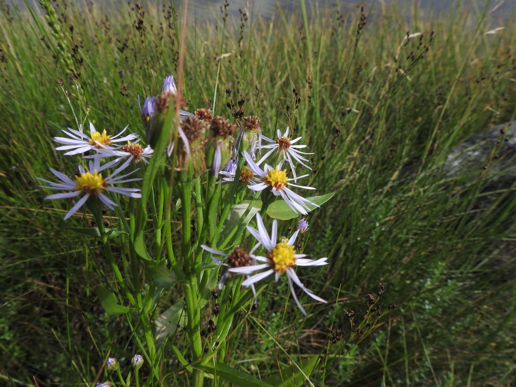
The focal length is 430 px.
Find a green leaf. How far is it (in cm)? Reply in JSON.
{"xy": [288, 212], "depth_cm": 16.3}
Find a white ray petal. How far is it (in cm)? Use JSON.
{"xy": [257, 277], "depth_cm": 12.6}
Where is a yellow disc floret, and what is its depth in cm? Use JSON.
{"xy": [90, 183], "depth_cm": 13.7}
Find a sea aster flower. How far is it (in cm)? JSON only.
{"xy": [92, 185], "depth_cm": 13.7}
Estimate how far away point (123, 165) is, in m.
0.150
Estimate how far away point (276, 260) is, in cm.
12.9
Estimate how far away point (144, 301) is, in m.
0.146
